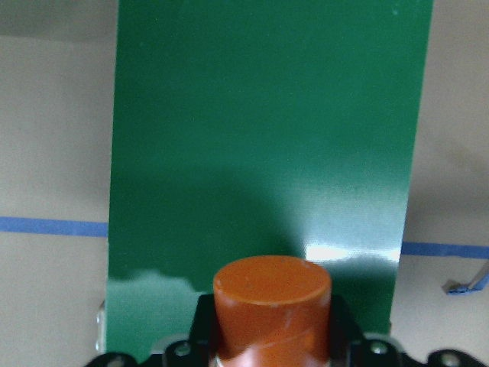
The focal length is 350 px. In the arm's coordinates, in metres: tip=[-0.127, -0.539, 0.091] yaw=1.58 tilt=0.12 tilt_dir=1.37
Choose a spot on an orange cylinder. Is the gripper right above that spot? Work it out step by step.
Orange cylinder: at (272, 298)
Where the gripper would land: (273, 311)
Error right in the picture ≈ -0.007 m
Error up in the picture ≈ 0.022 m
Picture right, in the arm's axes = (cos(yaw), sin(yaw)) = (cos(1.58), sin(1.58)) = (-0.009, 1.000)
Picture up, in the arm's axes = (-sin(yaw), cos(yaw)) = (-1.000, -0.009)
Move = error right · picture right + error up · picture up = -0.007 · (-0.009, 1.000) + 0.022 · (-1.000, -0.009) = (-0.022, -0.007) m
Goal = tip + move = (-0.127, -0.539) + (-0.022, -0.007) = (-0.149, -0.546) m
Distance to move = √((-0.022)² + (-0.007)²) = 0.023 m
Lined up (within 0.02 m)? 0.023 ≥ 0.02, so no
